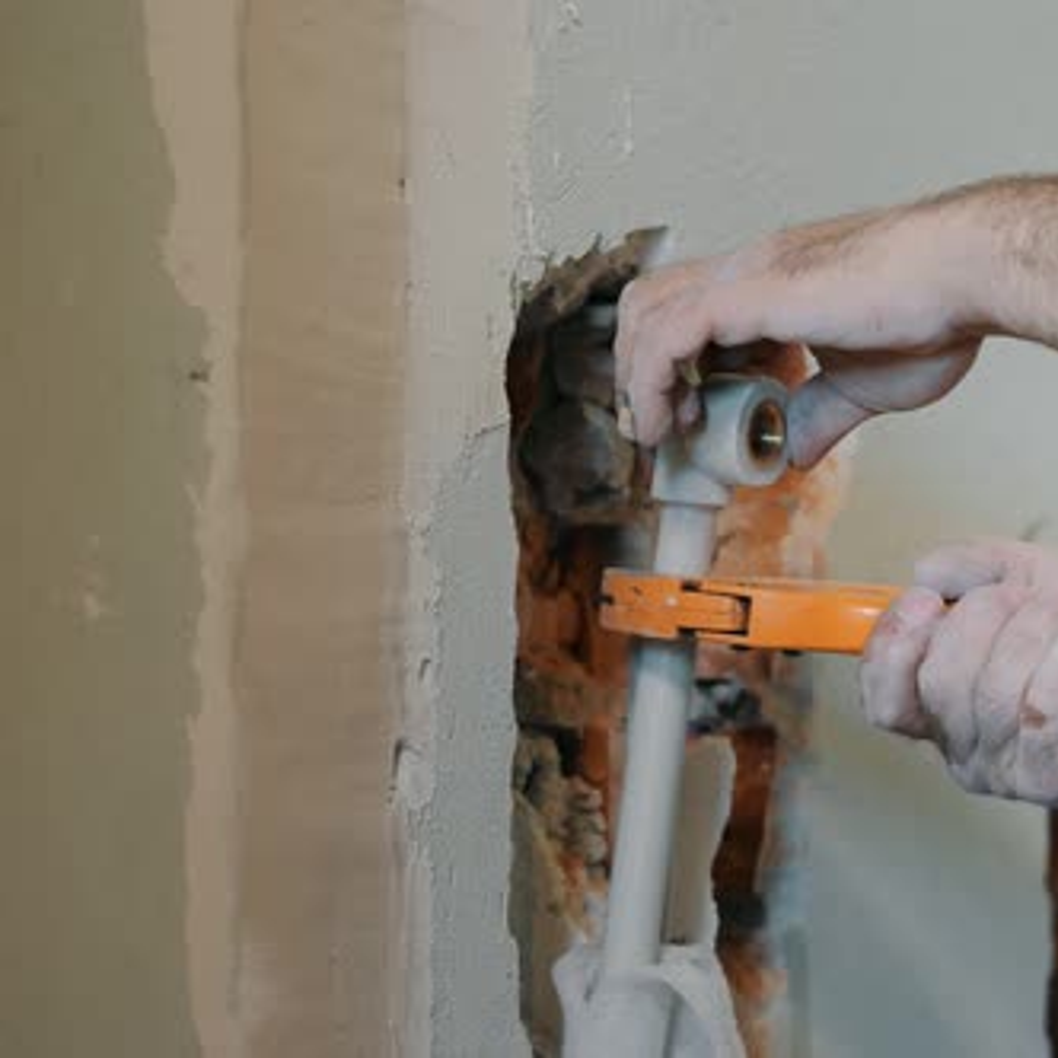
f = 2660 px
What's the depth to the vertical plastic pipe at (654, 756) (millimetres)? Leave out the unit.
999

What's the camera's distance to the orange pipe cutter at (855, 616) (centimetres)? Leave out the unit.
94.7

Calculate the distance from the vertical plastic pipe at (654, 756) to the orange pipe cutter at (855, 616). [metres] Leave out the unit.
0.107

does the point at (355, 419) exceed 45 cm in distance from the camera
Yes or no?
Yes

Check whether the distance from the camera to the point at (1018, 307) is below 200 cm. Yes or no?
Yes

